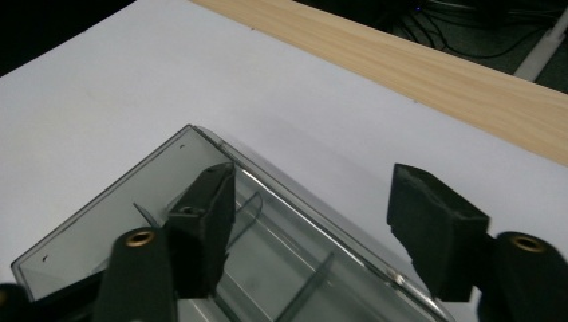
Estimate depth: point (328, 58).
Around 32.0 centimetres.
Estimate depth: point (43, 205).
Around 23.6 centimetres.
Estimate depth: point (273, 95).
Around 26.8 centimetres.
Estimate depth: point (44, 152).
Around 27.2 centimetres.
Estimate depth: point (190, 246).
Around 6.6 centimetres.
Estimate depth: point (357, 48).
Around 32.3 centimetres.
